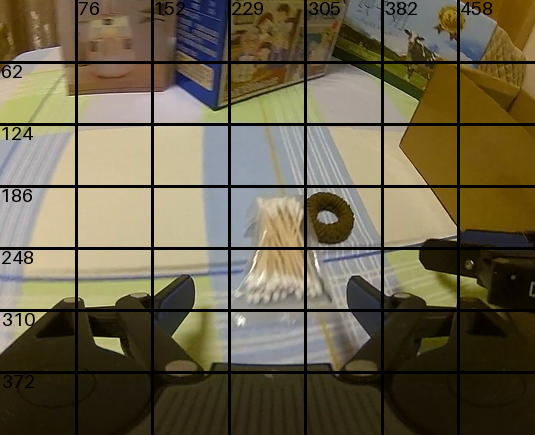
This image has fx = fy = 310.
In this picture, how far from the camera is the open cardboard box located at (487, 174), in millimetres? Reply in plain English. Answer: 240 mm or so.
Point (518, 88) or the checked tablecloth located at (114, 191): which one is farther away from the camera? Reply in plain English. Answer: Point (518, 88) is deeper.
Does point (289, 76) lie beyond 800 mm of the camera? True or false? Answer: False.
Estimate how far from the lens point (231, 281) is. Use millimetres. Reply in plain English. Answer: Estimated at 213 mm.
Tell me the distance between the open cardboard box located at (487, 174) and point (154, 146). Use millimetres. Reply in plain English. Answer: Around 327 mm, point to point.
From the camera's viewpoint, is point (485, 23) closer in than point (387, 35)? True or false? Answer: True.
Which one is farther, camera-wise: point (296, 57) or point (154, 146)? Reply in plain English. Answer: Point (296, 57), by depth.
